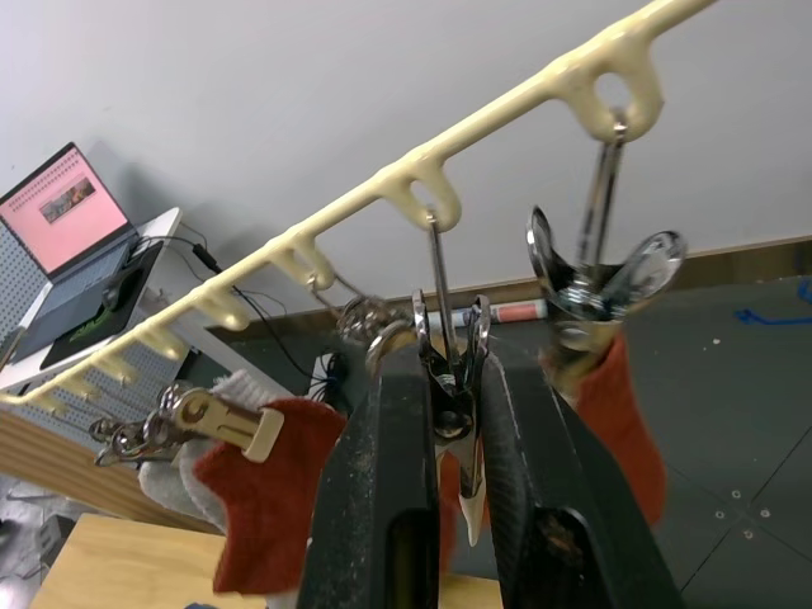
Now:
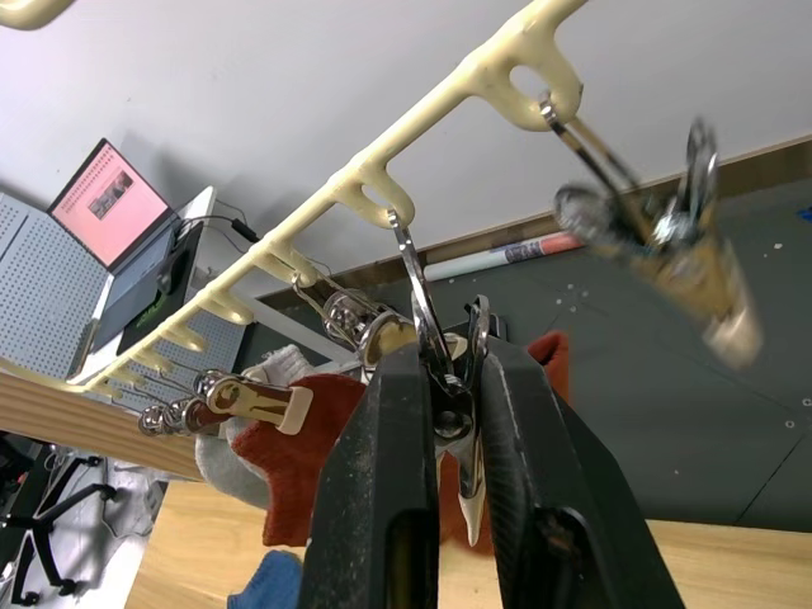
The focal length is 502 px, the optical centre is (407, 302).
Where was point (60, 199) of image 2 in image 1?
[9, 196]
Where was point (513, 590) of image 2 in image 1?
on the gripper
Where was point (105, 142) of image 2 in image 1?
[73, 147]
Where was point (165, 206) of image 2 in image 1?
[125, 220]
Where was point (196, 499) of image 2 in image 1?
[109, 536]
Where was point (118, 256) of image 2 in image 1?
[62, 265]
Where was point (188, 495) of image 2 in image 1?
[101, 531]
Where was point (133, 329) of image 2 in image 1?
[65, 343]
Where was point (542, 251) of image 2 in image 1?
[498, 318]
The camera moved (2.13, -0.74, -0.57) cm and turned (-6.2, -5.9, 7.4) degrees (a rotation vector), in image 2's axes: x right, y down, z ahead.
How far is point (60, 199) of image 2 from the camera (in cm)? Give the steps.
Match in image 1: (9, 196)
Lens distortion: small
Corrected for the turn = (9, 196) rotated by (6.2, 5.9, -7.4) degrees = (67, 195)
Parallax in x = 67 - 60 = 7 px, too small to triangulate
Estimated depth ≈ 126.1 cm
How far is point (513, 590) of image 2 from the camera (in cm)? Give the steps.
Match in image 1: it moves with the camera, so can't triangulate
Estimated depth ≈ 6.7 cm
